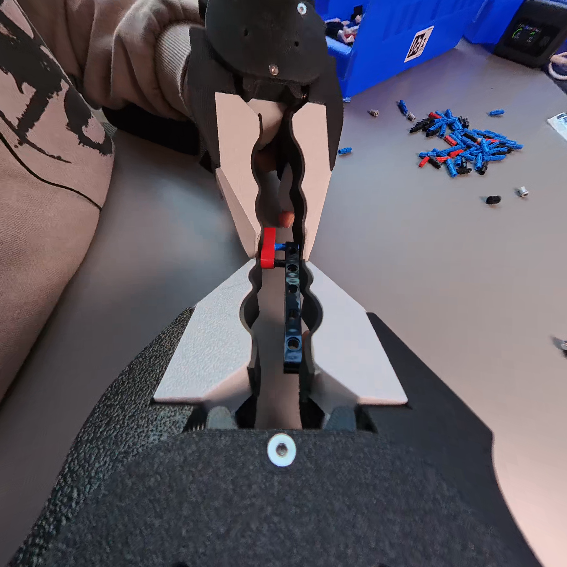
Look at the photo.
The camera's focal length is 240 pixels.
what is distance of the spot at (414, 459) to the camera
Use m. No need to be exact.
About 0.05 meters
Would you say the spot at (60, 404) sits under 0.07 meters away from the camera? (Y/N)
N
